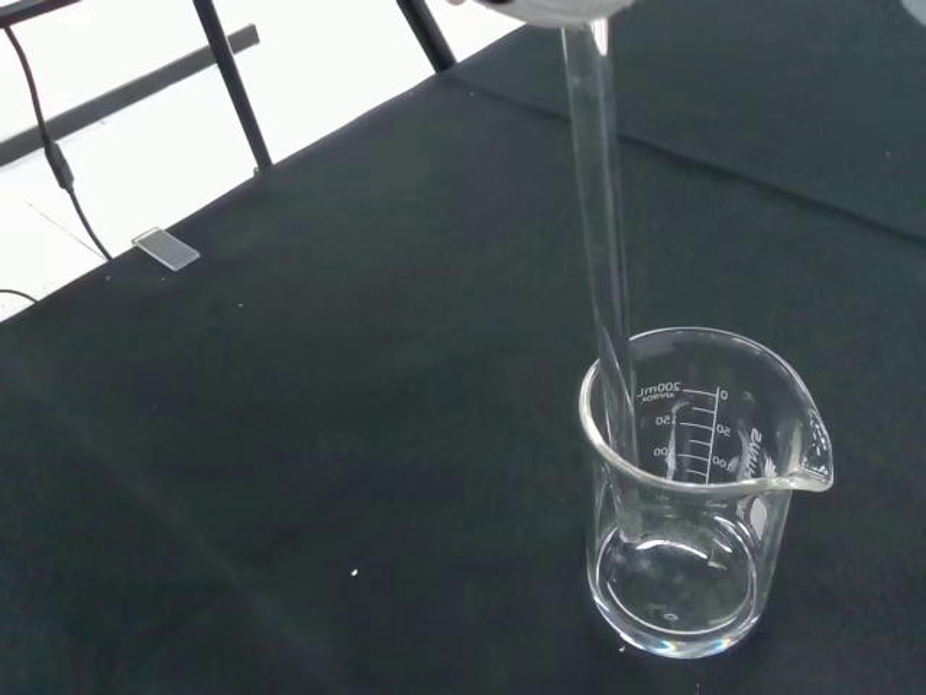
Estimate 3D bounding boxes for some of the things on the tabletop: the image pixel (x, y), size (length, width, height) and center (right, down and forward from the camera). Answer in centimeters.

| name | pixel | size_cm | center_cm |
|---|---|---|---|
| clear glass beaker | [683, 540] | [6.8, 6.6, 10.1] | [7.5, 5.3, 30.1] |

